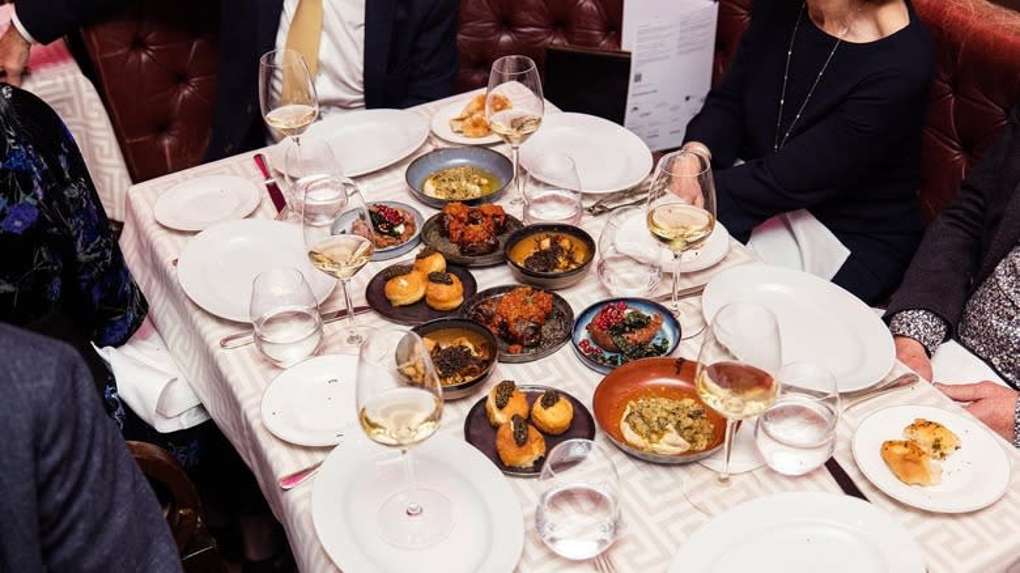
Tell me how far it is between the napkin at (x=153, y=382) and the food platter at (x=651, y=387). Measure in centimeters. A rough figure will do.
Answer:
Approximately 76 cm
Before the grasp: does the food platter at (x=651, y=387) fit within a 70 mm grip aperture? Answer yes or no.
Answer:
No
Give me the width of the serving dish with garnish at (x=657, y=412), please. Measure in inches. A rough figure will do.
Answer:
Approximately 6 in
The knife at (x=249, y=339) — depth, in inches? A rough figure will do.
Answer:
Approximately 74 in
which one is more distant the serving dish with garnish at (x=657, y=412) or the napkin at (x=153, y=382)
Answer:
The napkin
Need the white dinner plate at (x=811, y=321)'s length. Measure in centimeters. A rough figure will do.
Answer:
Approximately 25 cm
